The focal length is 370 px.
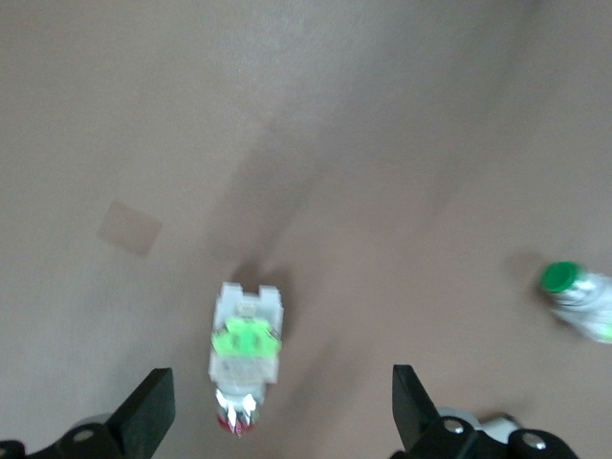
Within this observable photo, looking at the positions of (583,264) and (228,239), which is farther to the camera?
(583,264)

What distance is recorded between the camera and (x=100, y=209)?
0.673 ft

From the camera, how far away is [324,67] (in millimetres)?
216

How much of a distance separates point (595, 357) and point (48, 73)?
0.409 metres

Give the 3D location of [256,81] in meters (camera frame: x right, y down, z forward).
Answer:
(-0.030, -0.087, 0.211)

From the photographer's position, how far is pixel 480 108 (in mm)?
238

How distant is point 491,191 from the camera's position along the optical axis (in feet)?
0.811

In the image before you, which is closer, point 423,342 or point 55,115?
point 55,115

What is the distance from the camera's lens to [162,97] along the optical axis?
0.666 feet

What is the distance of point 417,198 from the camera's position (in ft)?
0.782

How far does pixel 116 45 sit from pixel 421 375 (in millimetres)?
276

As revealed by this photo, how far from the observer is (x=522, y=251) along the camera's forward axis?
0.258 meters

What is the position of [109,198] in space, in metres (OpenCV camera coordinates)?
(-0.111, -0.020, 0.205)

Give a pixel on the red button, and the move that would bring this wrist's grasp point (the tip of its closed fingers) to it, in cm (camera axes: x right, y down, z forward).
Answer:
[239,426], offset (-2.9, 4.7, 4.3)

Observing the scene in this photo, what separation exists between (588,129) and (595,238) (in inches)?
3.08

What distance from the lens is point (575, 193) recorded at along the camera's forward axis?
0.259 metres

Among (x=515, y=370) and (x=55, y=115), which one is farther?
(x=515, y=370)

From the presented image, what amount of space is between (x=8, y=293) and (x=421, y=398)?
0.219 metres
